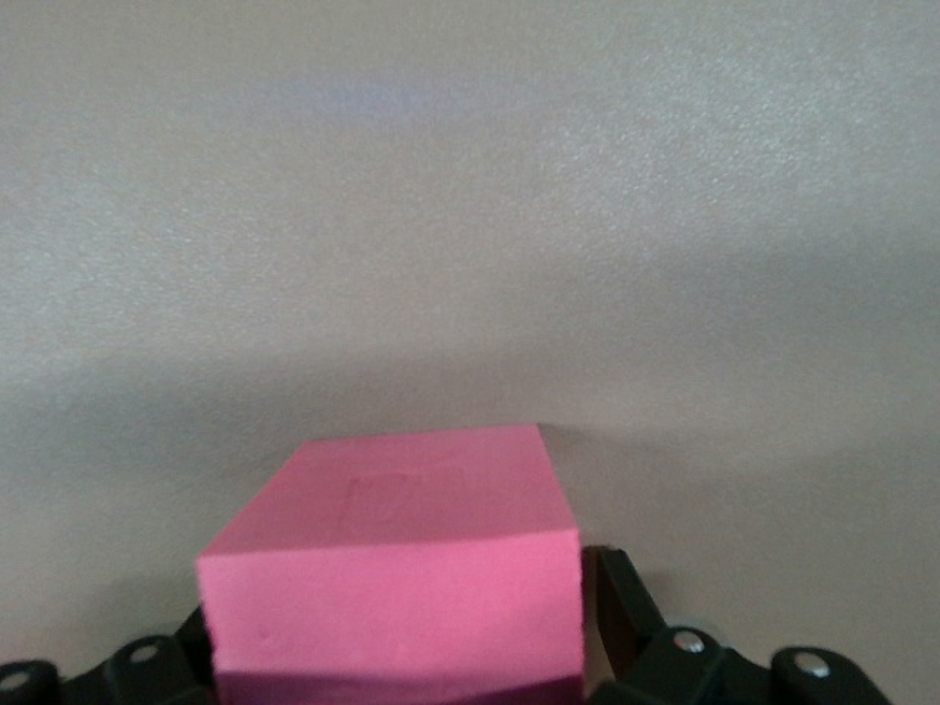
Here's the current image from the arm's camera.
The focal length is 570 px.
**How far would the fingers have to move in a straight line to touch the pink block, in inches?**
3.0

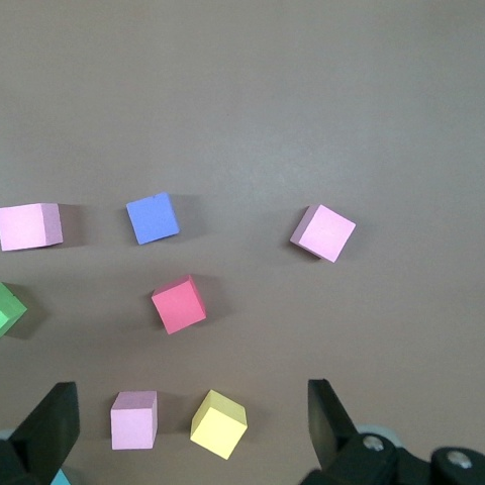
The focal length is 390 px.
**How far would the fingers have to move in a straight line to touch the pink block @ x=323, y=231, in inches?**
16.6

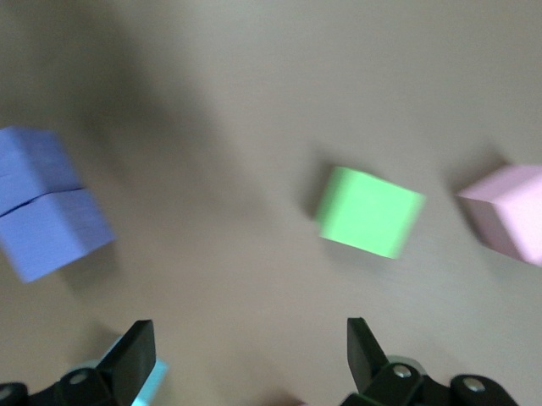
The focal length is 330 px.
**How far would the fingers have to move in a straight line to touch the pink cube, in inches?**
9.3

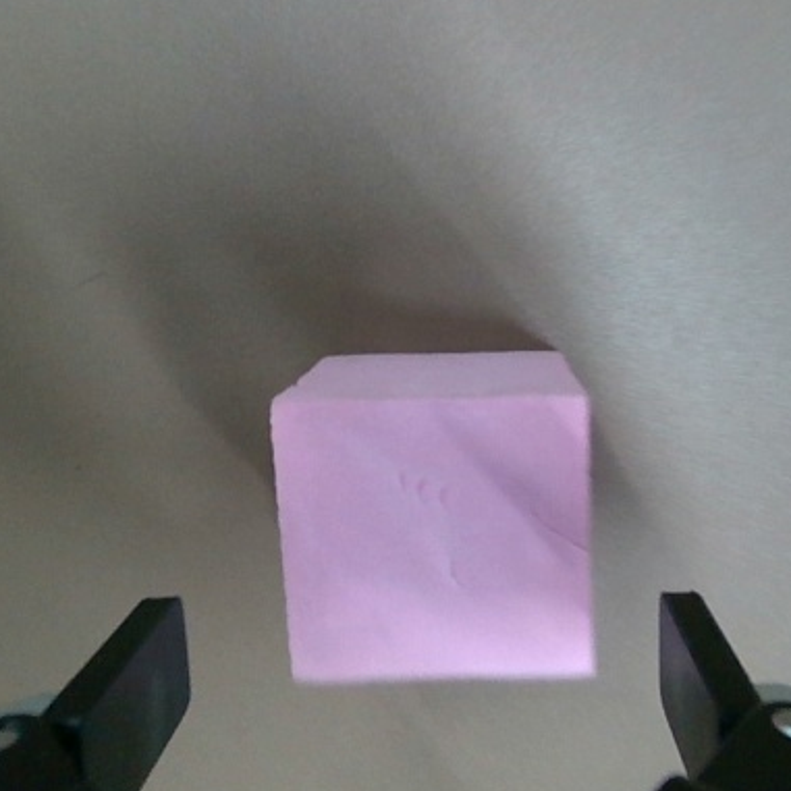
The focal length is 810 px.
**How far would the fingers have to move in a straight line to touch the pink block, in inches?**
1.3

